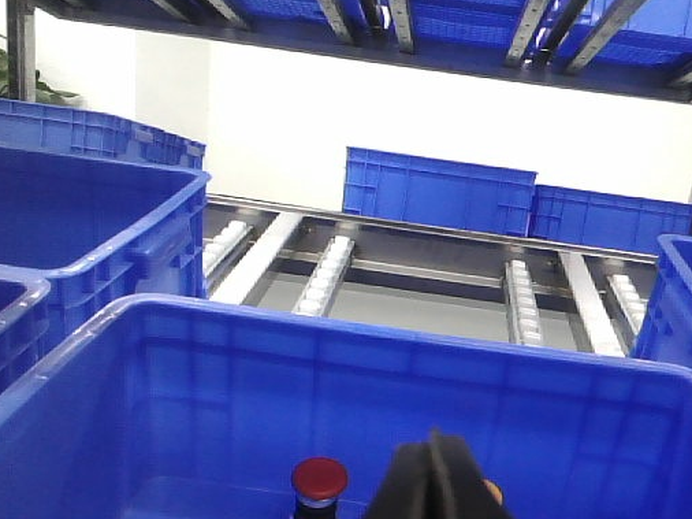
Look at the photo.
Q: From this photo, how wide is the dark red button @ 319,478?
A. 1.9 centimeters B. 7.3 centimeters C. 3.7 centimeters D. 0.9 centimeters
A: C. 3.7 centimeters
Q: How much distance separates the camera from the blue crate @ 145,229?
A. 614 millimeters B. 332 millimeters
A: A. 614 millimeters
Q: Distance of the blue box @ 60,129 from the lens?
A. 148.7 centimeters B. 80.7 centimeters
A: A. 148.7 centimeters
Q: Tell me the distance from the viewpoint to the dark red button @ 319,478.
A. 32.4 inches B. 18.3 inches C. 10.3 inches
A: B. 18.3 inches
